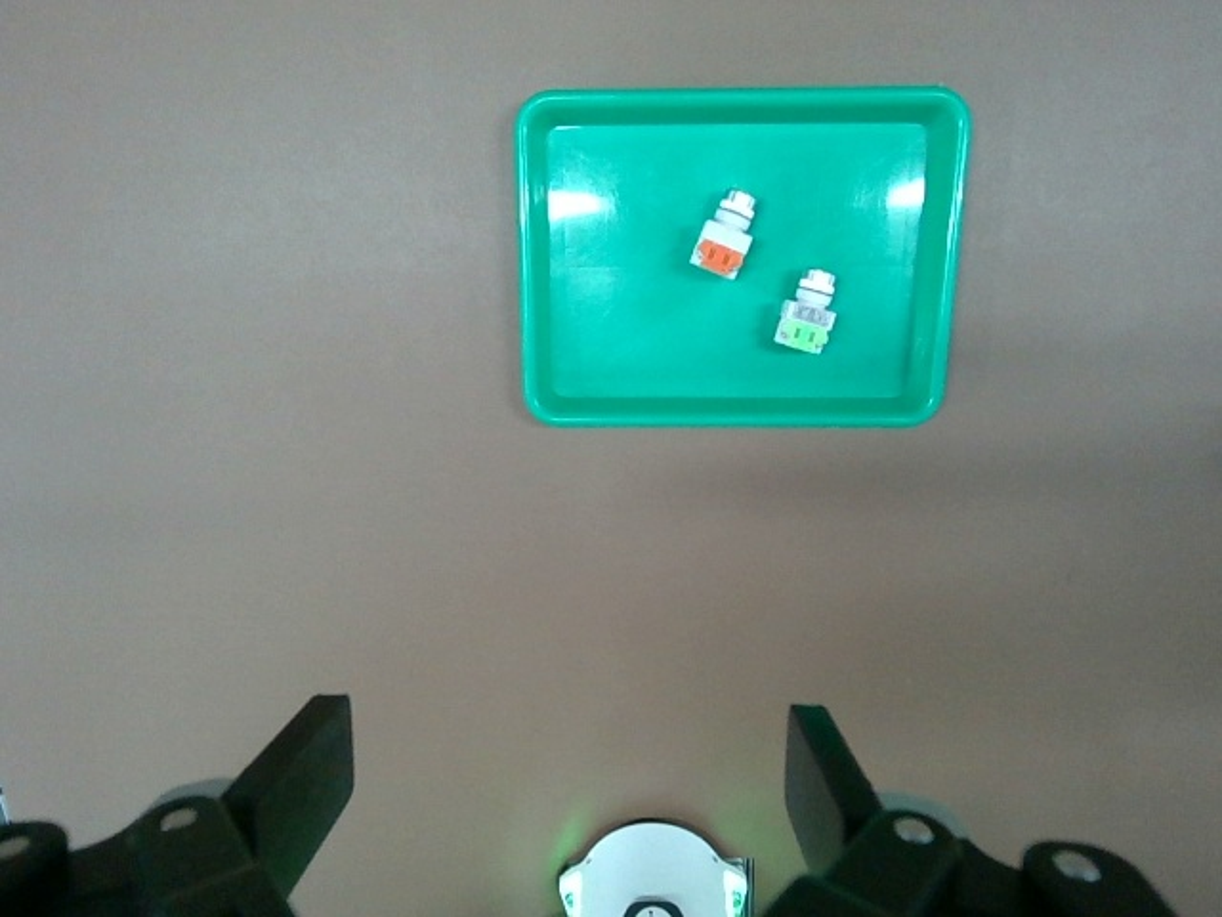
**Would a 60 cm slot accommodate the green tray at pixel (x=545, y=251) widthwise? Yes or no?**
Yes

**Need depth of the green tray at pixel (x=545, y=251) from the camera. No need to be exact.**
Around 59 cm

